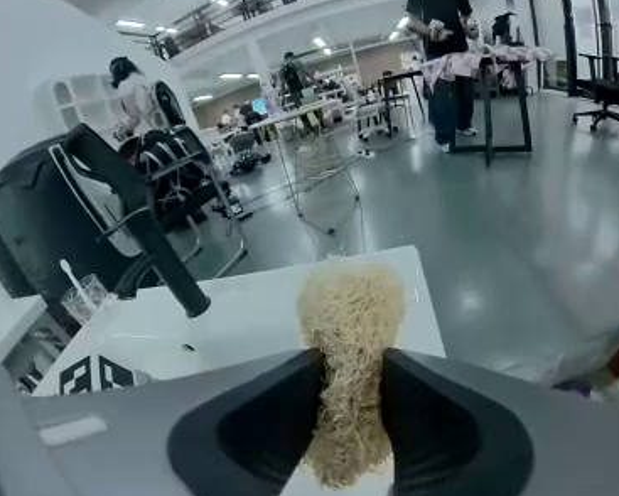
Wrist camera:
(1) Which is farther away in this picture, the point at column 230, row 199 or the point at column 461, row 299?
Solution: Measured from the camera, the farther of the point at column 230, row 199 and the point at column 461, row 299 is the point at column 230, row 199.
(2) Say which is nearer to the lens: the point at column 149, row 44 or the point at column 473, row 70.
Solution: Looking at the point at column 149, row 44 and the point at column 473, row 70, the camera sits closer to the point at column 473, row 70.
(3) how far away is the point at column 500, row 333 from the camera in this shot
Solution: The distance from the camera to the point at column 500, row 333 is 25.9 in.
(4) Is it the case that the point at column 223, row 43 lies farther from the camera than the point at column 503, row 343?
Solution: Yes
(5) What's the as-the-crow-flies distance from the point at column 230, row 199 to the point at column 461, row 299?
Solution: The vector from the point at column 230, row 199 to the point at column 461, row 299 has a length of 53.9 in.
